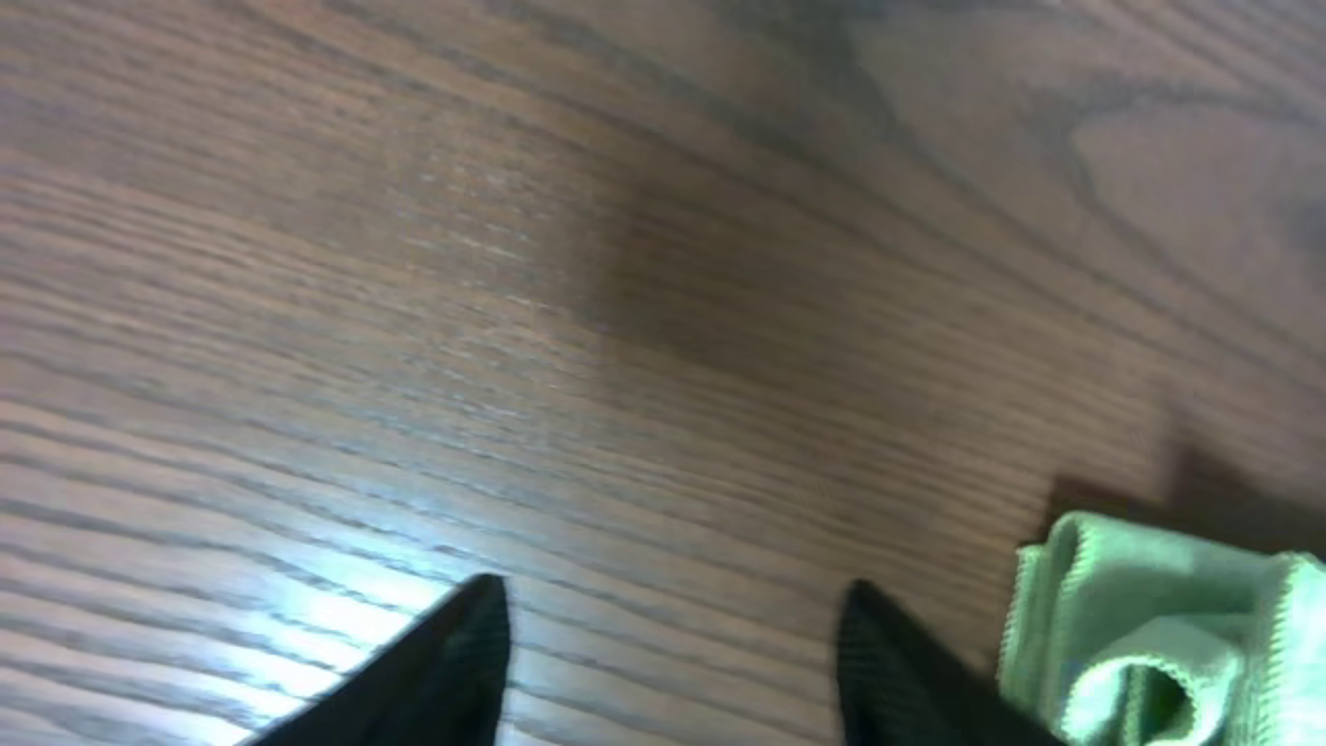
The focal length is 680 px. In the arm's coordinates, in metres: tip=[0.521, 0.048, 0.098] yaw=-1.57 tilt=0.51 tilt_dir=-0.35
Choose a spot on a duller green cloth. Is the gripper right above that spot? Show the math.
Duller green cloth: at (1163, 653)
Going straight down, the gripper lands at: (598, 494)
Gap right in the picture ≈ 0.145 m
Gap up in the picture ≈ -0.037 m
Picture right, in the arm's axes = (cos(yaw), sin(yaw)) = (cos(-1.57), sin(-1.57)) = (0.001, -1.000)
Picture up, in the arm's axes = (-sin(yaw), cos(yaw)) = (1.000, 0.001)
Move = gap right * picture right + gap up * picture up = 0.145 * (0.001, -1.000) + (-0.037) * (1.000, 0.001) = (-0.037, -0.145) m
Target = tip + move = (0.521, 0.048) + (-0.037, -0.145) = (0.484, -0.097) m
Length of the move = sqrt((-0.037)^2 + (-0.145)^2) = 0.150 m
Lined up (within 0.02 m)? 0.150 >= 0.02, so no
